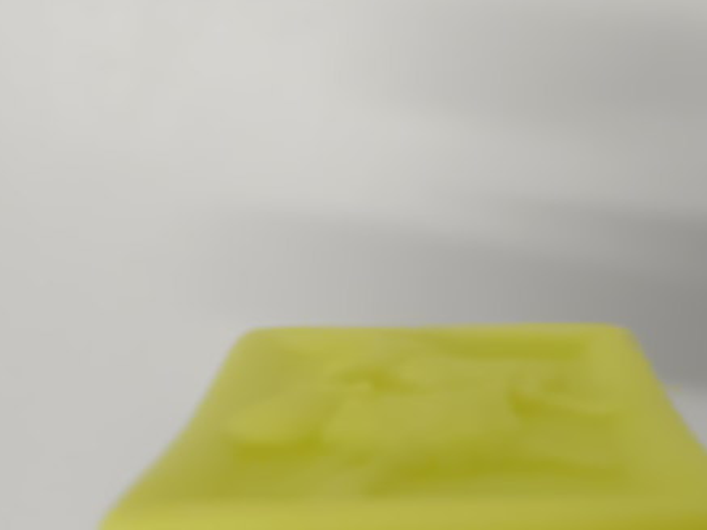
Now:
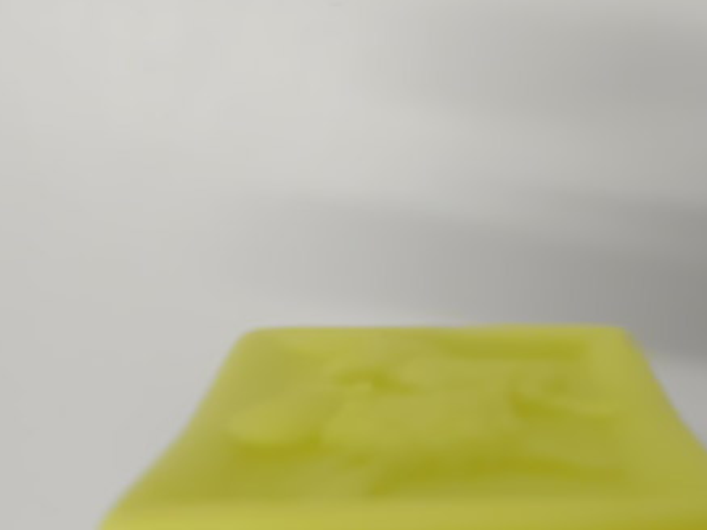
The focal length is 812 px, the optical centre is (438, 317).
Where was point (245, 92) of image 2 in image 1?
[214, 94]
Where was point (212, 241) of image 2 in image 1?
[179, 265]
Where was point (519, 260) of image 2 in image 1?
[531, 286]
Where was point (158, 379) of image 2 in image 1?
[119, 421]
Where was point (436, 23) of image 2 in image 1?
[435, 13]
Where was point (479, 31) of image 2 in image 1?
[485, 23]
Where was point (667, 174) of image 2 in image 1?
[701, 187]
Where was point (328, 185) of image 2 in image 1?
[312, 200]
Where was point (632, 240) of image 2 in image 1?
[660, 262]
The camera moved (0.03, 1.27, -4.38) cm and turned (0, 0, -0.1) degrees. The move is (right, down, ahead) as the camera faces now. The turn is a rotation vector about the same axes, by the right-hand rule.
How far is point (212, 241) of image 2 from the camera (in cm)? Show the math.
Same point in image 1: (179, 265)
Lens distortion: small
With the camera's turn undone = (179, 265) rotated by (0, 0, 0.1) degrees = (179, 265)
Shift in x = 179 - 212 = -33 px
Pixels from centre = 179 - 438 = -259 px
Depth = (focal length * move right - pixels from centre * move ahead) / shift = (812 * 0.03 - (-259) * (-4.38)) / (-33) = (24.36 - 1134.42) / (-33) = -1110.06 / (-33) = 33.6 cm
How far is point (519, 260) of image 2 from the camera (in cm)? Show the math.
Same point in image 1: (531, 286)
Lens distortion: small
With the camera's turn undone = (531, 286) rotated by (0, 0, 0.1) degrees = (531, 286)
Shift in y = 286 - 260 = 26 px
Pixels from centre = 286 - 317 = -31 px
Depth = (focal length * move down - pixels from centre * move ahead) / shift = (812 * 1.27 - (-31) * (-4.38)) / 26 = (1031.24 - 135.78) / 26 = 895.46 / 26 = 34.4 cm
